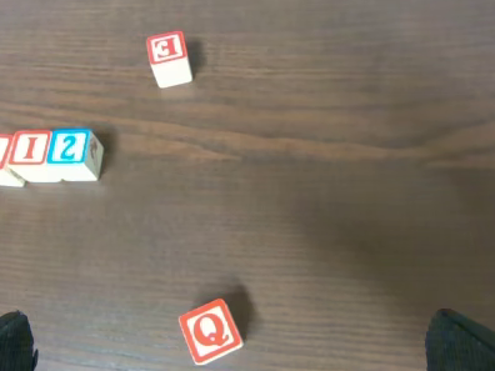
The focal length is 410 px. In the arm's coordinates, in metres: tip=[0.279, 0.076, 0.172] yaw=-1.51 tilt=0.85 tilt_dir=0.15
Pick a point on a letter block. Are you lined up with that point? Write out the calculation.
Letter block: pixel (211, 335)
Where the gripper would land if lowered straight down: (252, 363)
Gap right in the picture ≈ -0.023 m
Gap up in the picture ≈ 0.015 m
Picture right, in the arm's axes = (cos(yaw), sin(yaw)) = (cos(-1.51), sin(-1.51)) = (0.061, -0.998)
Picture up, in the arm's axes = (-sin(yaw), cos(yaw)) = (0.998, 0.061)
Move = gap right · picture right + gap up · picture up = -0.023 · (0.061, -0.998) + 0.015 · (0.998, 0.061) = (0.014, 0.024) m
Goal = tip + move = (0.279, 0.076) + (0.014, 0.024) = (0.293, 0.100) m
Distance to move = √(0.014² + 0.024²) = 0.028 m
Lined up (within 0.02 m)? 0.028 ≥ 0.02, so no
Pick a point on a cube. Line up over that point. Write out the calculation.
Cube: pixel (168, 53)
Where the gripper would land if lowered straight down: (252, 363)
Gap right in the picture ≈ -0.061 m
Gap up in the picture ≈ 0.229 m
Picture right, in the arm's axes = (cos(yaw), sin(yaw)) = (cos(-1.51), sin(-1.51)) = (0.061, -0.998)
Picture up, in the arm's axes = (-sin(yaw), cos(yaw)) = (0.998, 0.061)
Move = gap right · picture right + gap up · picture up = -0.061 · (0.061, -0.998) + 0.229 · (0.998, 0.061) = (0.225, 0.075) m
Goal = tip + move = (0.279, 0.076) + (0.225, 0.075) = (0.504, 0.151) m
Distance to move = √(0.225² + 0.075²) = 0.237 m
Already lined up (within 0.02 m)? 0.237 ≥ 0.02, so no
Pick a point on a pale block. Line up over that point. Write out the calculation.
Pale block: pixel (29, 164)
Where the gripper would land if lowered straight down: (252, 363)
Gap right in the picture ≈ -0.159 m
Gap up in the picture ≈ 0.134 m
Picture right, in the arm's axes = (cos(yaw), sin(yaw)) = (cos(-1.51), sin(-1.51)) = (0.061, -0.998)
Picture up, in the arm's axes = (-sin(yaw), cos(yaw)) = (0.998, 0.061)
Move = gap right · picture right + gap up · picture up = -0.159 · (0.061, -0.998) + 0.134 · (0.998, 0.061) = (0.124, 0.167) m
Goal = tip + move = (0.279, 0.076) + (0.124, 0.167) = (0.403, 0.243) m
Distance to move = √(0.124² + 0.167²) = 0.208 m
Already lined up (within 0.02 m)? 0.208 ≥ 0.02, so no
